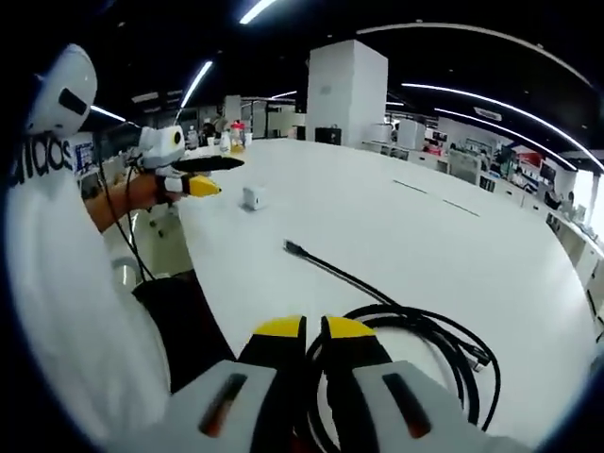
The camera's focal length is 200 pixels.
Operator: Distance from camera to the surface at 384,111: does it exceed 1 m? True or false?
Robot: true
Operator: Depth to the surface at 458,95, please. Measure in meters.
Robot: 3.35 m
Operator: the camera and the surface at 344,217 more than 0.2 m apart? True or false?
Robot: true
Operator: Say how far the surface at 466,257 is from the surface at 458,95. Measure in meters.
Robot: 6.06 m
